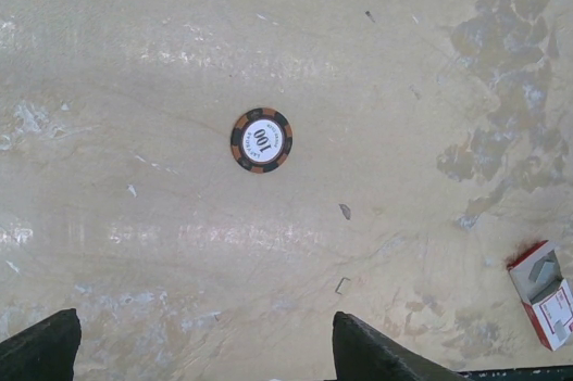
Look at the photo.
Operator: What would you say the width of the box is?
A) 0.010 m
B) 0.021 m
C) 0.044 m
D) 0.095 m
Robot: C
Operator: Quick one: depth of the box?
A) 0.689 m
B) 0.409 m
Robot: B
